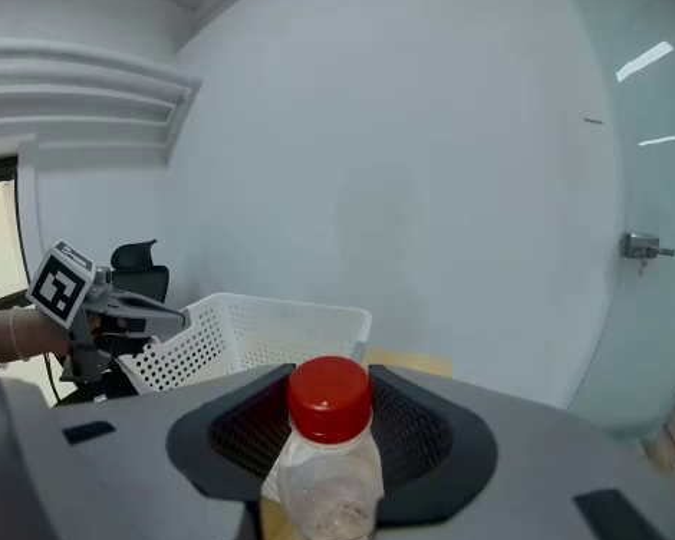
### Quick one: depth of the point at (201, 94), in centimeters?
About 98.1 centimeters.

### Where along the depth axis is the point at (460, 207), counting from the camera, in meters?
About 0.664 meters.

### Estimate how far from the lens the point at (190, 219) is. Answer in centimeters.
About 128.2 centimeters.

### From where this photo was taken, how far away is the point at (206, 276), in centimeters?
About 136.2 centimeters.

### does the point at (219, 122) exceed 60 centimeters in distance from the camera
Yes.

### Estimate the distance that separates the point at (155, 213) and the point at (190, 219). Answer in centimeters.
About 34.7 centimeters.

